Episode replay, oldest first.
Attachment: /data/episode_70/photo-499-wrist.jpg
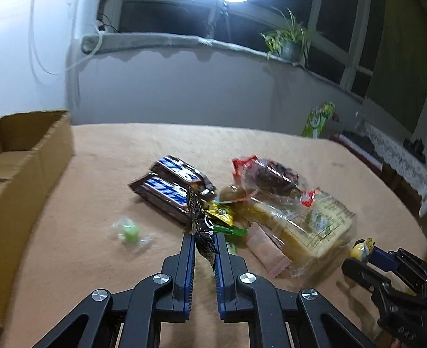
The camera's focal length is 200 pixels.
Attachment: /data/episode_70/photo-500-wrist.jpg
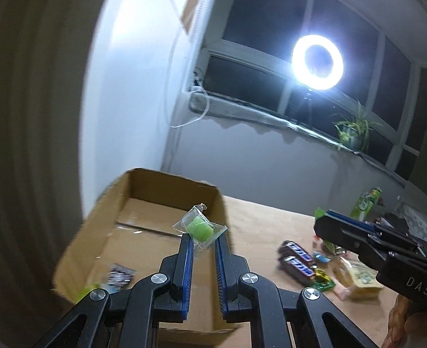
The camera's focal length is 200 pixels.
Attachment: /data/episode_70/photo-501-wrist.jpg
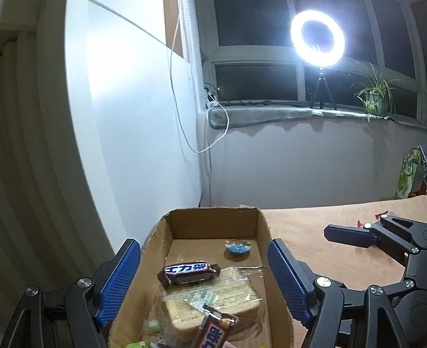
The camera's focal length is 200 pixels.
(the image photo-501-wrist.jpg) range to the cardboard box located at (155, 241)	28.1 cm
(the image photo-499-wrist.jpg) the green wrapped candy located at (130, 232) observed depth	14.5 cm
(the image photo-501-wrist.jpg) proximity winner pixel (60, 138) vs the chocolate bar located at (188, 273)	Pixel (60, 138)
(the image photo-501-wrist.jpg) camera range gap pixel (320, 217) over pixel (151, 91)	5.8 cm
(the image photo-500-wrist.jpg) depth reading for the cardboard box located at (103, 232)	22.1 cm
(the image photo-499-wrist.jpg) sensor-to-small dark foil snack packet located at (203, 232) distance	11.1 cm
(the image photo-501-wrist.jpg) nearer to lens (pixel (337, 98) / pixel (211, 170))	Pixel (211, 170)
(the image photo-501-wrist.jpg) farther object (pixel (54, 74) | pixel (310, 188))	Pixel (310, 188)
